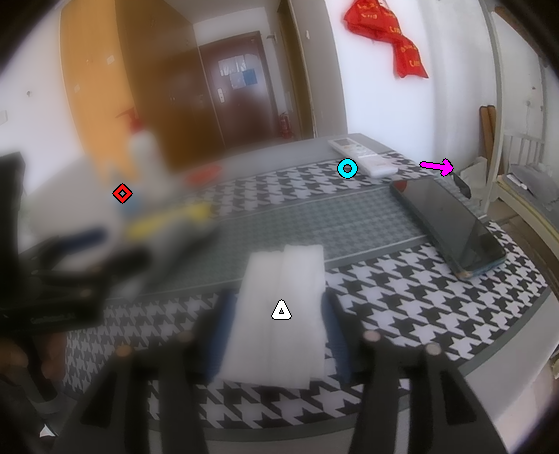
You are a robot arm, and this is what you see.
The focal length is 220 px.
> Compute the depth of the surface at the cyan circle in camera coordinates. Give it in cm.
33.6 centimetres
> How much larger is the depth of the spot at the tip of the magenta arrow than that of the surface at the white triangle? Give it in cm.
121.9 centimetres
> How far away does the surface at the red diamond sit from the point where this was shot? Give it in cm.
37.9 centimetres
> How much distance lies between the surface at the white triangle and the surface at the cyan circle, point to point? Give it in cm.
26.8 centimetres
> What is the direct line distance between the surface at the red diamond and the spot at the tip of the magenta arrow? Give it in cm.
206.0 centimetres
